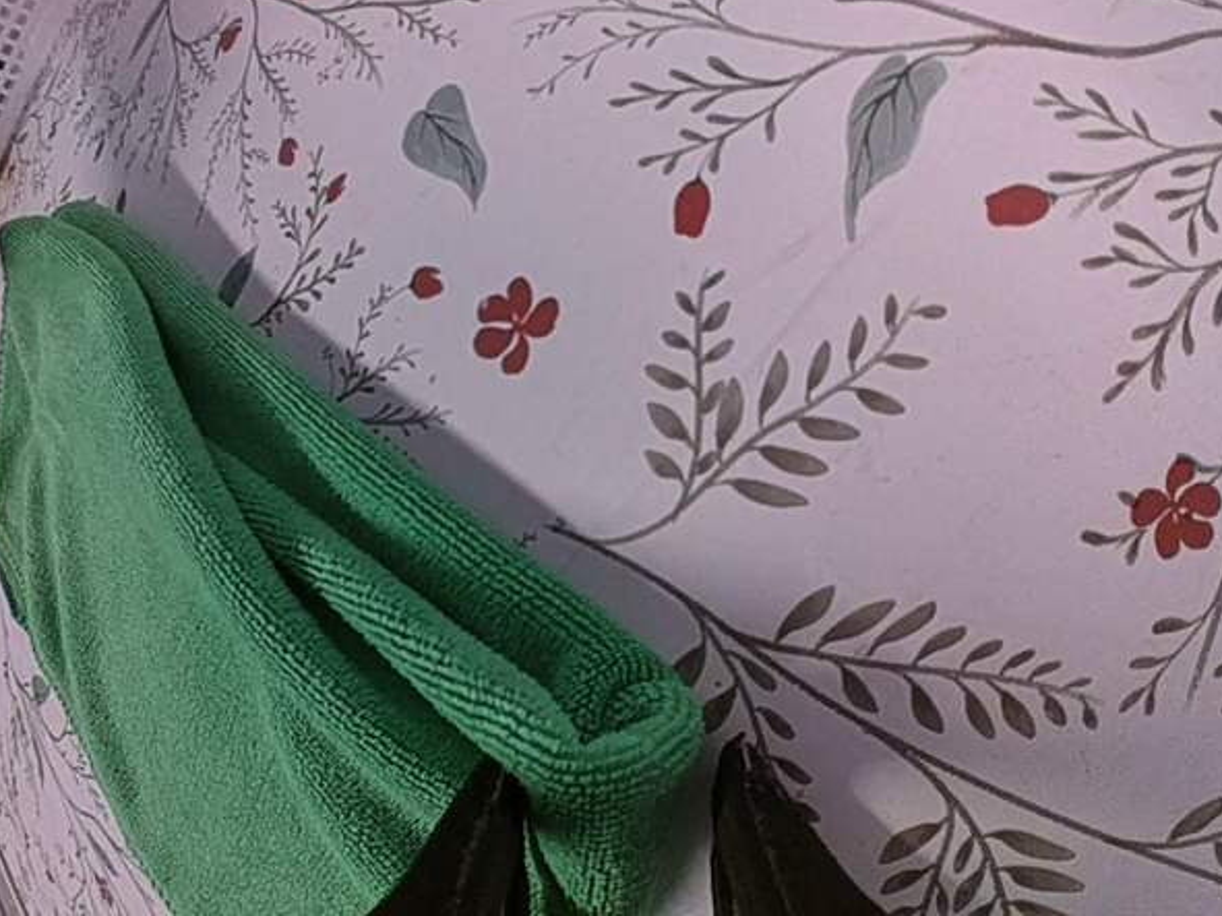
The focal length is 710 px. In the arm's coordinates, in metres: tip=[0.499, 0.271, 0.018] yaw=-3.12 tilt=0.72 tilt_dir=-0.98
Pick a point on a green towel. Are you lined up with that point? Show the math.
Green towel: at (290, 646)
Going straight down, the gripper lands at: (618, 775)
Error right in the picture ≈ -0.050 m
Error up in the picture ≈ 0.017 m
Picture right, in the arm's axes = (cos(yaw), sin(yaw)) = (cos(-3.12), sin(-3.12)) = (-1.000, -0.022)
Picture up, in the arm's axes = (-sin(yaw), cos(yaw)) = (0.022, -1.000)
Move = error right × picture right + error up × picture up = -0.050 × (-1.000, -0.022) + 0.017 × (0.022, -1.000) = (0.050, -0.016) m
Goal = tip + move = (0.499, 0.271) + (0.050, -0.016) = (0.549, 0.255) m
Distance to move = √(0.050² + (-0.016)²) = 0.052 m
Lined up (within 0.02 m)? 0.052 ≥ 0.02, so no
